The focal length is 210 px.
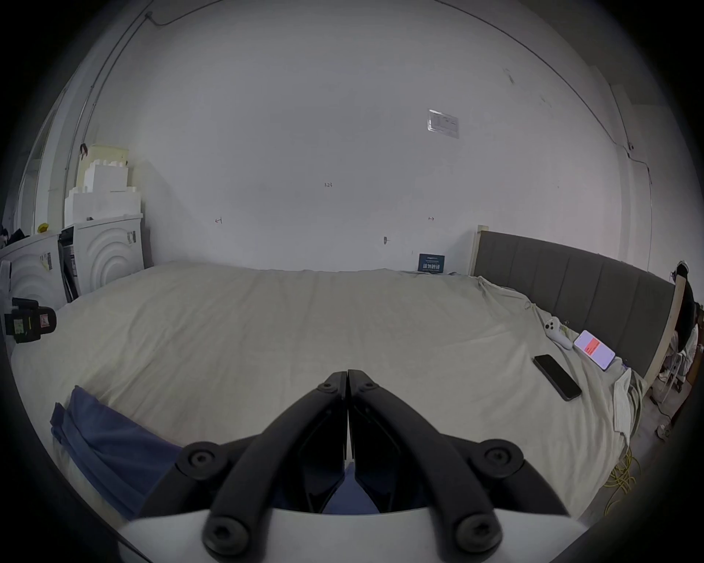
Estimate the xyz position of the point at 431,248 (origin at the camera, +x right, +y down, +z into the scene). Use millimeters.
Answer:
(478, -205, 1186)

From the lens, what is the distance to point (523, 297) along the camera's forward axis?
0.687 meters

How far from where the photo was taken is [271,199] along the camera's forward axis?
3.345 ft

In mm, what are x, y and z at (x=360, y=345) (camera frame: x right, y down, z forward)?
(19, 140, 447)

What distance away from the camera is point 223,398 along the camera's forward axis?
25.8cm

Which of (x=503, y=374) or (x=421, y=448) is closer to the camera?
(x=421, y=448)

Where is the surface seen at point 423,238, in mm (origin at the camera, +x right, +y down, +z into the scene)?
(418, -259, 1164)

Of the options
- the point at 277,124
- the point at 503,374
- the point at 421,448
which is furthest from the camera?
the point at 277,124

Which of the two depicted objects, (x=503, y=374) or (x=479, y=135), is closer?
(x=503, y=374)

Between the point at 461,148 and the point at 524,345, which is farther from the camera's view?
the point at 461,148

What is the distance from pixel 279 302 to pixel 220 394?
376 millimetres

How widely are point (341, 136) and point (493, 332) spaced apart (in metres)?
1.136

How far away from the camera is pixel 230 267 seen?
0.981 m

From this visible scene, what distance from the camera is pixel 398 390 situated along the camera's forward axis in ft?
1.064

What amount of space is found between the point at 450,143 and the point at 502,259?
76.6cm

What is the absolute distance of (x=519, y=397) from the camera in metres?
0.280

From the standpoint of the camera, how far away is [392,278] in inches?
38.46

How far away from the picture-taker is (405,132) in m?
0.973

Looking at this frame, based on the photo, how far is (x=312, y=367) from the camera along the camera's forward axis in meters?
0.365

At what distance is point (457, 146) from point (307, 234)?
1073 mm

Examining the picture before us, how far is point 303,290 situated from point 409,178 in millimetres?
851

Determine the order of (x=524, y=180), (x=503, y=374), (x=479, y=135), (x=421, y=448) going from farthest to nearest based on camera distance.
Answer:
(x=524, y=180), (x=479, y=135), (x=503, y=374), (x=421, y=448)

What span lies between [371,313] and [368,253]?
1.989 ft
